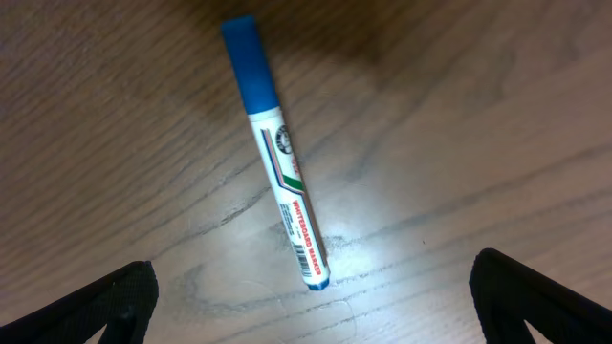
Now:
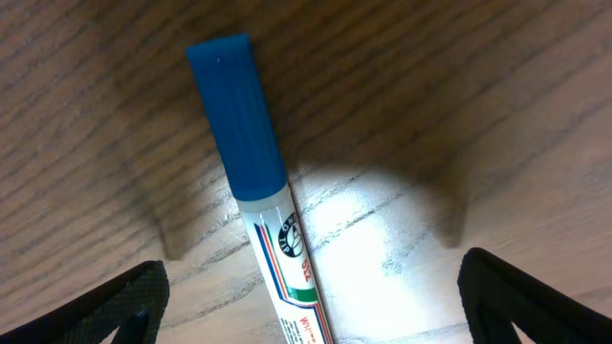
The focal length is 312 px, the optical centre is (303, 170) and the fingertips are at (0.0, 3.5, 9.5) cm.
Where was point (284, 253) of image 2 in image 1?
[280, 150]
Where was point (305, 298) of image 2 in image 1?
[295, 186]
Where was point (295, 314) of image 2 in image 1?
[288, 198]
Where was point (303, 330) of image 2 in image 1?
[295, 211]
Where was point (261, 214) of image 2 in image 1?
[264, 122]
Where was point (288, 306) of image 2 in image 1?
[284, 191]
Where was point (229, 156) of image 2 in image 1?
[243, 85]
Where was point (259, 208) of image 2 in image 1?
[262, 118]
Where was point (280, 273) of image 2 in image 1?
[278, 166]
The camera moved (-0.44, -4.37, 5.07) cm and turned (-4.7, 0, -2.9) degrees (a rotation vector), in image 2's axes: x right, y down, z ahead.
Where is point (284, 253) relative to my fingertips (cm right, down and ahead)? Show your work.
In image 1: (280, 150)
Lens distortion: small
Corrected for the turn = (280, 150) rotated by (4.7, 0, 2.9) degrees = (281, 123)
Shift in y = 123 − 253 = -130 px
Pixels from centre = 123 − 170 = -47 px
Depth = (focal length × move down − pixels from centre × move ahead) / shift = (312 × (-4.37) − (-47) × 5.07) / (-130) = (-1363.44 − (-238.29)) / (-130) = -1125.15 / (-130) = 8.7 cm
Right of the camera = (x − centre x) × depth / focal length = (284 − 303) × 8.7 / 312 = -0.5 cm
Down from the camera = (y − centre y) × depth / focal length = (253 − 170) × 8.7 / 312 = 2.3 cm
From the fingertips = (right, down, depth) − fingertips = (-0.5, 2.3, 8.7) − (0.0, 3.5, 9.5) = (-0.5, -1.2, -0.8) cm
If I closed now, would that point be between the fingertips? maybe
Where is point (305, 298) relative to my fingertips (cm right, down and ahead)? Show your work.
In image 1: (295, 186)
Lens distortion: small
Corrected for the turn = (295, 186) rotated by (4.7, 0, 2.9) degrees = (295, 160)
Shift in y = 160 − 298 = -138 px
Pixels from centre = 160 − 170 = -10 px
Depth = (focal length × move down − pixels from centre × move ahead) / shift = (312 × (-4.37) − (-10) × 5.07) / (-138) = (-1363.44 − (-50.7)) / (-138) = -1312.74 / (-138) = 9.5 cm
Right of the camera = (x − centre x) × depth / focal length = (305 − 303) × 9.5 / 312 = 0.1 cm
Down from the camera = (y − centre y) × depth / focal length = (298 − 170) × 9.5 / 312 = 3.9 cm
From the fingertips = (right, down, depth) − fingertips = (0.1, 3.9, 9.5) − (0.0, 3.5, 9.5) = (0.1, 0.4, 0.0) cm
If I closed now, would that point be between the fingertips? yes
